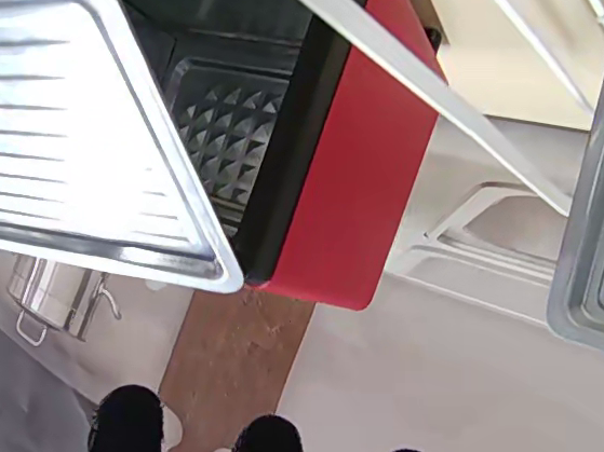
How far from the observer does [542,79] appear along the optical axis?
1.387ft

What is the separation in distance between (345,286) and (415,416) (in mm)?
241

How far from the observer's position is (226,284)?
0.245 meters

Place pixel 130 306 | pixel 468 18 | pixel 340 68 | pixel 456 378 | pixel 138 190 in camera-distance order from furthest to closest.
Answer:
pixel 130 306
pixel 456 378
pixel 468 18
pixel 340 68
pixel 138 190

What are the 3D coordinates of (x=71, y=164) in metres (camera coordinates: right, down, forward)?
(-0.090, -0.024, 0.227)

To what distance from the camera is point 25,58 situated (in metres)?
0.191

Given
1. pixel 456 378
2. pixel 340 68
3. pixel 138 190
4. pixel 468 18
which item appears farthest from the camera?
pixel 456 378

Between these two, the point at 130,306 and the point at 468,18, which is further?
the point at 130,306

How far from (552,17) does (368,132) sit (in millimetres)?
122

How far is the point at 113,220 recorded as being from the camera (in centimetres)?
24.8

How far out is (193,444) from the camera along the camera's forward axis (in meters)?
0.623

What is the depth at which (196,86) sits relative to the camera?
20.74 inches

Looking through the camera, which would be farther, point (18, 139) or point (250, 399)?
point (250, 399)

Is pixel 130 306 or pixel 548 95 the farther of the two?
pixel 130 306

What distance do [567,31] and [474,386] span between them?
30.0cm

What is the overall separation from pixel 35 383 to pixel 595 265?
2.258 ft

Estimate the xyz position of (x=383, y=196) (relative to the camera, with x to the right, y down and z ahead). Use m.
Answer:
(0.048, -0.017, 0.363)

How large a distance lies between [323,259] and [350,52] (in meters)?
0.105

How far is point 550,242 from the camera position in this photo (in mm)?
507

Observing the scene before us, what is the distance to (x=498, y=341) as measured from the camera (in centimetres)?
51.6

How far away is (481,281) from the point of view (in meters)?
0.524

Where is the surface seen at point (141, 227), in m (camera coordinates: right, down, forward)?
(-0.067, 0.001, 0.243)

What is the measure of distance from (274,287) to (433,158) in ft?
1.037
